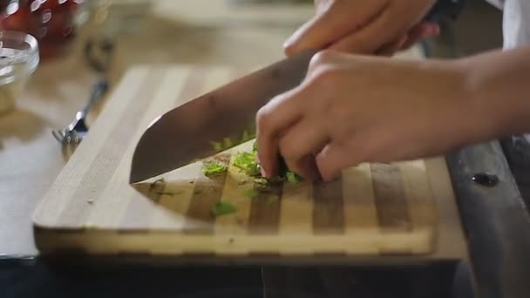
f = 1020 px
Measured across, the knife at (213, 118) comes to four centimetres.
